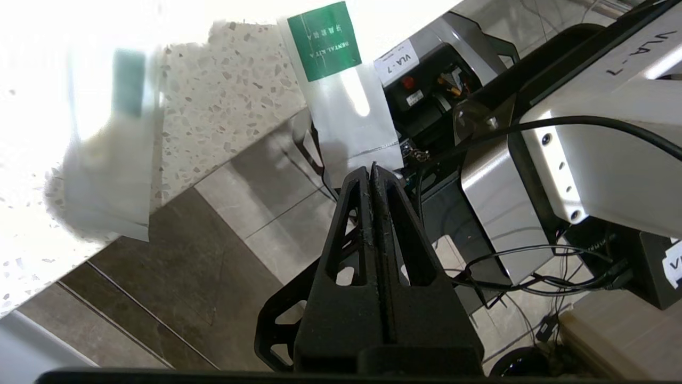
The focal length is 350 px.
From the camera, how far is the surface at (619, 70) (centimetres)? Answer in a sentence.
In this image, the depth of the surface at (619, 70) is roughly 27.5 cm.

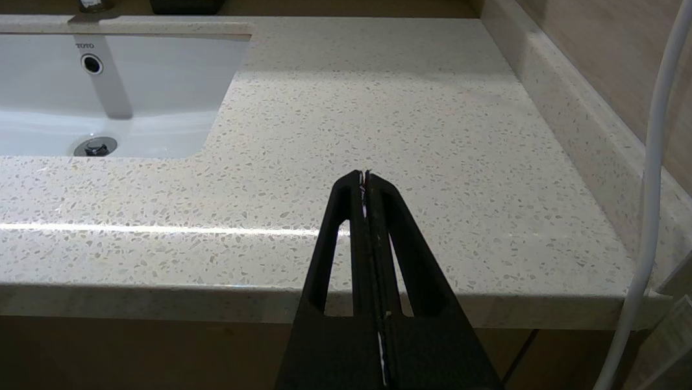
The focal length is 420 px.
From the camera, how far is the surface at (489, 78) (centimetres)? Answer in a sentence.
In this image, the depth of the surface at (489, 78) is roughly 41.4 cm.

